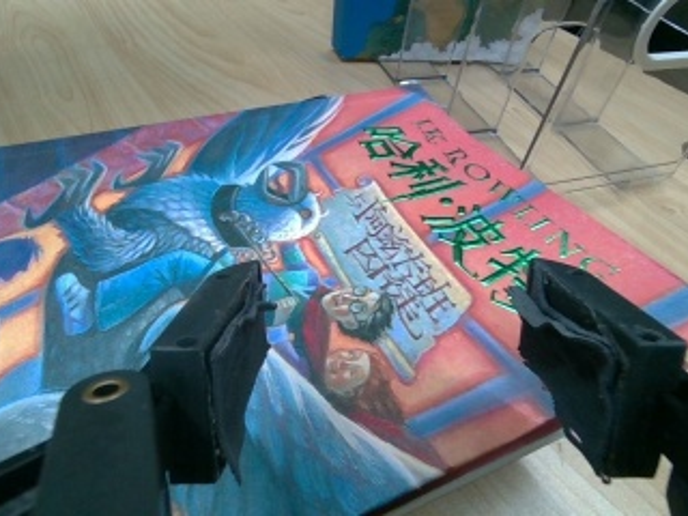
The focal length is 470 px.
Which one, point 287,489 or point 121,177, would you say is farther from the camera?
point 121,177

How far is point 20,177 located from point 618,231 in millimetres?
309

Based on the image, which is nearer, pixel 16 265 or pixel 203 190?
pixel 16 265

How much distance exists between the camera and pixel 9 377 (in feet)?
0.385

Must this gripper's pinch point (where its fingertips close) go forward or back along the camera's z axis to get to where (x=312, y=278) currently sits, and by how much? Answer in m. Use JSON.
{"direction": "forward", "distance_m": 0.032}

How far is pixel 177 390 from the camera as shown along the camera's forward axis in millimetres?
67

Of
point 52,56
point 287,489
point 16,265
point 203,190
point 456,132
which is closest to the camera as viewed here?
point 287,489

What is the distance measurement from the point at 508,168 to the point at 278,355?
0.117 meters

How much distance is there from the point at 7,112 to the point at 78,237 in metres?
0.226

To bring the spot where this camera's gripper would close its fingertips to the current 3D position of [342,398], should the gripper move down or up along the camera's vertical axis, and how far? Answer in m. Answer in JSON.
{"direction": "down", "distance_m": 0.029}

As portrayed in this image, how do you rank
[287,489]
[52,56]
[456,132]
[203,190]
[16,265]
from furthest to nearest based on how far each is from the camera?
[52,56]
[456,132]
[203,190]
[16,265]
[287,489]

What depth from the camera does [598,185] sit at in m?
0.313

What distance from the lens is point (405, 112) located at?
0.212 m

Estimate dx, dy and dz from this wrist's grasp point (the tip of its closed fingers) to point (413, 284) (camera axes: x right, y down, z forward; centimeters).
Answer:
(1.0, 0.2, 3.2)

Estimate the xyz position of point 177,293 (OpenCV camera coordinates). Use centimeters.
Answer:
(-4.8, 1.0, 13.7)

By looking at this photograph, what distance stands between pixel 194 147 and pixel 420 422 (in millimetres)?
133

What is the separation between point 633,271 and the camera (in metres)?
0.133

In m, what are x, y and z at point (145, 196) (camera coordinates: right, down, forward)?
(-0.069, -0.021, 0.163)

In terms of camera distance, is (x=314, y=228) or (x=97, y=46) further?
(x=97, y=46)

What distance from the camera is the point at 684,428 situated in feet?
0.208

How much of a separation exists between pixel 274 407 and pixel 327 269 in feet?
0.153

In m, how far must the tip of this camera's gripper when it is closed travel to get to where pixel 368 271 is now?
0.035

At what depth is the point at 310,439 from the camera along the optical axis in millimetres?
112

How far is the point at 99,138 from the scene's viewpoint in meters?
0.184

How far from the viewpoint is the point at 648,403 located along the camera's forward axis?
6.8 cm

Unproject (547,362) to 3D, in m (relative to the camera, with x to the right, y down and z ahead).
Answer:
(0.039, 0.020, 0.088)

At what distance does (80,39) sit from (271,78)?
0.161 meters
